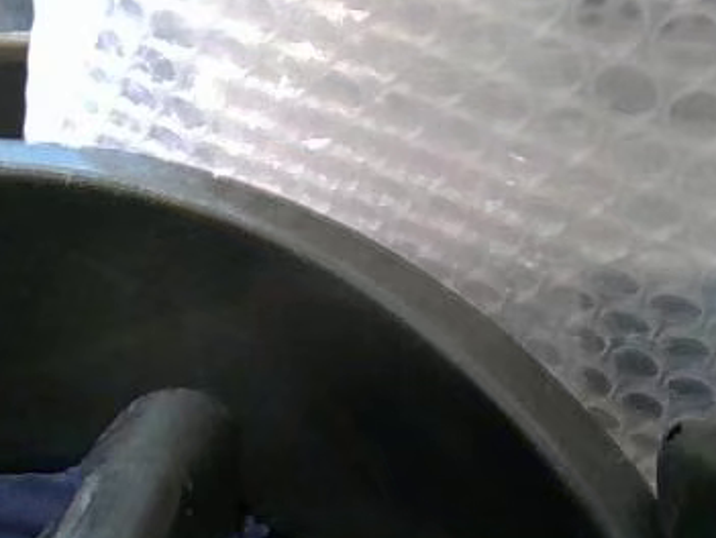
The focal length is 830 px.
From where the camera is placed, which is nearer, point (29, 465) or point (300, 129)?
point (300, 129)

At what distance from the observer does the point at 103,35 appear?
16.0cm

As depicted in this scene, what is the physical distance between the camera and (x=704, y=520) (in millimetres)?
84

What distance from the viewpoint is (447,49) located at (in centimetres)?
12.3

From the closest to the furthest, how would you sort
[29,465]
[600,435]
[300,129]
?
1. [600,435]
2. [300,129]
3. [29,465]

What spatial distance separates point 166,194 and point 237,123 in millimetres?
18

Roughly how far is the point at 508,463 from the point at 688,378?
41 mm

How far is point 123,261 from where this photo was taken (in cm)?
16.1

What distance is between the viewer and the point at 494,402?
0.390 ft

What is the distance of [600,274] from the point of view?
5.44 inches

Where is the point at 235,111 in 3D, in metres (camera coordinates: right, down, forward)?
(-0.021, -0.027, 0.147)

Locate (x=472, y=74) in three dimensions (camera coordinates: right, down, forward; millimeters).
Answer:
(17, -28, 124)

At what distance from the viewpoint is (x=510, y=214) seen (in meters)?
0.138

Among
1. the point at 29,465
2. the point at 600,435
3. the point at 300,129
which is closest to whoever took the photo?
the point at 600,435

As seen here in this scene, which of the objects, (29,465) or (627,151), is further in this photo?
(29,465)

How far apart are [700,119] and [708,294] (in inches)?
1.17

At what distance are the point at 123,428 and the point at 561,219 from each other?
8.0cm

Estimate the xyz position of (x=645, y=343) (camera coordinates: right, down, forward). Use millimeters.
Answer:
(50, 13, 142)

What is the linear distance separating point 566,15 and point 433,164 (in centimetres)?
3.2

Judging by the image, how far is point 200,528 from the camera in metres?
0.077

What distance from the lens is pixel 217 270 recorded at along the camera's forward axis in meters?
0.153

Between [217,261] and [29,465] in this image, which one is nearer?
[217,261]
